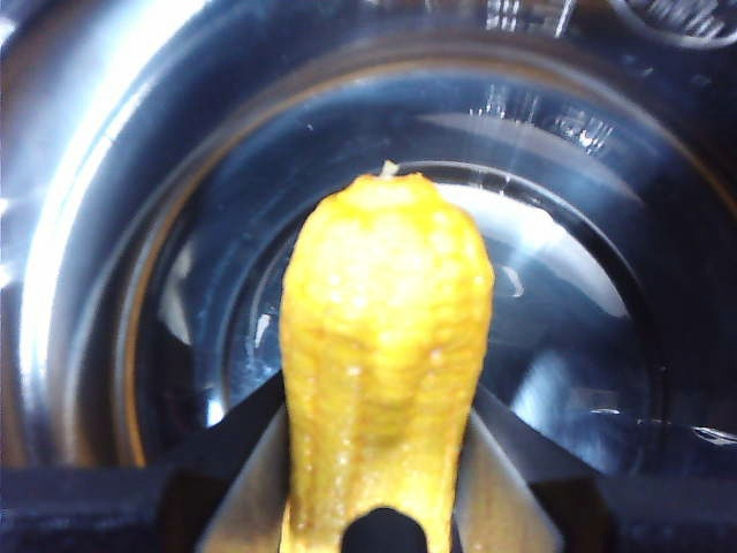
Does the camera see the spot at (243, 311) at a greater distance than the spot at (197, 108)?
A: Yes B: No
A
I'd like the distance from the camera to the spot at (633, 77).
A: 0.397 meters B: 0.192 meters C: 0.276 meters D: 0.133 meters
D
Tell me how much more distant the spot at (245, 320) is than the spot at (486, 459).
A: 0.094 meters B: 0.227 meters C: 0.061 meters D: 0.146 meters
A
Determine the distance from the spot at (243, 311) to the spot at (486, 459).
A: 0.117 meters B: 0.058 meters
A
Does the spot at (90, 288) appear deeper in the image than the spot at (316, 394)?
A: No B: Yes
B
